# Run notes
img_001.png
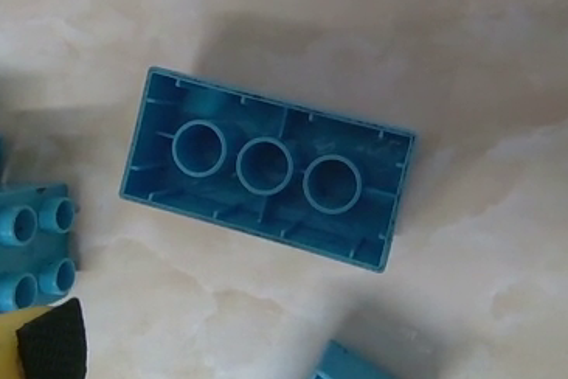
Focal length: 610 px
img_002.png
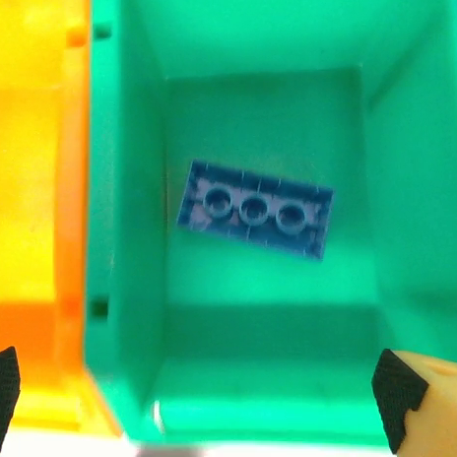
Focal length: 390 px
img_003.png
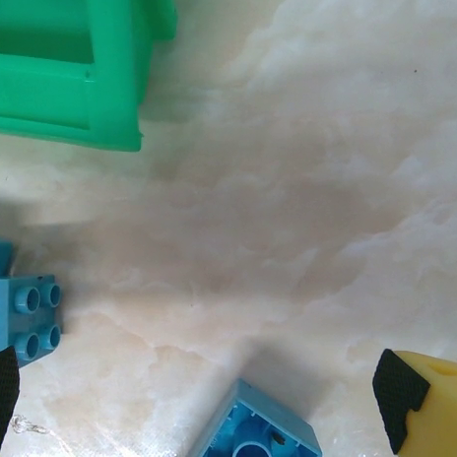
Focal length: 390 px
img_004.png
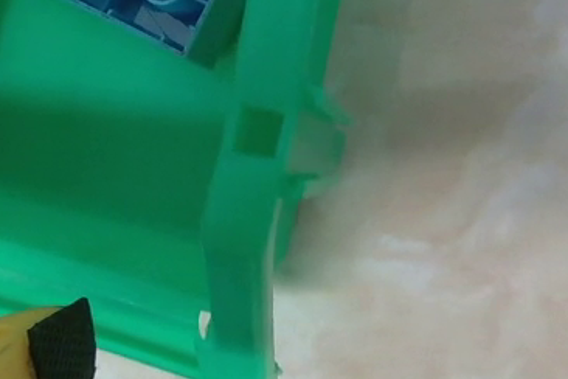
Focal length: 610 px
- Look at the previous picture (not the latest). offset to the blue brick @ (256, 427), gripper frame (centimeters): right: 2.2, down: 4.9, forward: 2.1
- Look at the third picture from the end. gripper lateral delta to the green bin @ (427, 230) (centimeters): right: 8.1
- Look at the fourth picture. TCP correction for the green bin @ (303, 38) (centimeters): left: 0.8, up: 3.9
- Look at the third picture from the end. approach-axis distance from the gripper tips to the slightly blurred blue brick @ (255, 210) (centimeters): 9.3
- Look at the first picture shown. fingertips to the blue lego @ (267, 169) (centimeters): 5.7
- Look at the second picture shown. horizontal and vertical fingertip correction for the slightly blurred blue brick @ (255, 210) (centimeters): right: 2.9, up: 0.1
